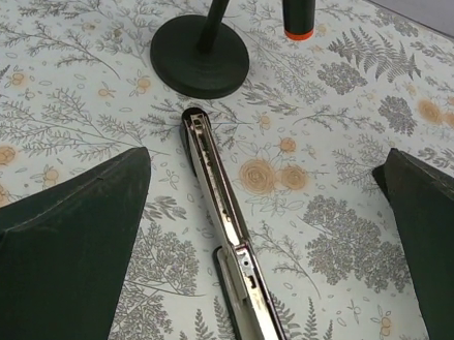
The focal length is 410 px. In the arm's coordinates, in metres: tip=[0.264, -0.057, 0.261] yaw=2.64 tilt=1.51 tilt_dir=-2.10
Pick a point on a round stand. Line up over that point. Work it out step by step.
Round stand: pixel (212, 75)
Spot straight below the gripper: (159, 292)
Offset right in the picture ≈ 0.018 m
Offset up in the picture ≈ 0.223 m
Picture right, in the arm's axes = (cos(yaw), sin(yaw)) = (cos(2.64), sin(2.64)) = (-0.877, 0.481)
Picture up, in the arm's axes = (-sin(yaw), cos(yaw)) = (-0.481, -0.877)
Move = offset right × picture right + offset up × picture up = 0.018 × (-0.877, 0.481) + 0.223 × (-0.481, -0.877) = (-0.123, -0.187) m
Target = tip + move = (0.264, -0.057) + (-0.123, -0.187) = (0.141, -0.244) m
Distance to move = √((-0.123)² + (-0.187)²) = 0.224 m
Lined up before moving (within 0.02 m)? 0.224 ≥ 0.02, so no
